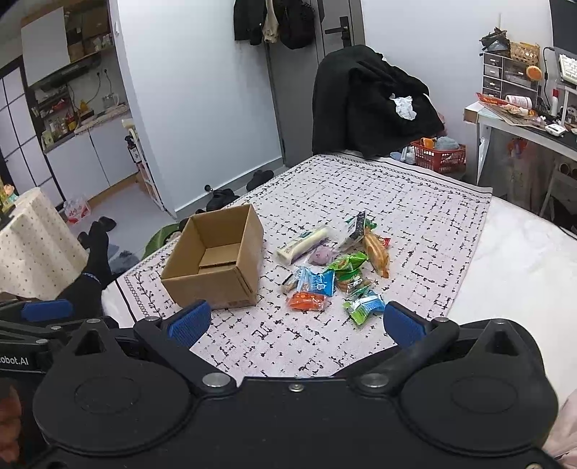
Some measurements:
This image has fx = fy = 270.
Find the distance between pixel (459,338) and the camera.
About 7.5 centimetres

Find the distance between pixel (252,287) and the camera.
About 44.2 centimetres

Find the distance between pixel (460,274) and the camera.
About 42.2 centimetres

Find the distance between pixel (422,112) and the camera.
About 81.6 centimetres

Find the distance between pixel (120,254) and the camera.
About 137.3 centimetres

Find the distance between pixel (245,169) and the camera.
About 180.0 centimetres

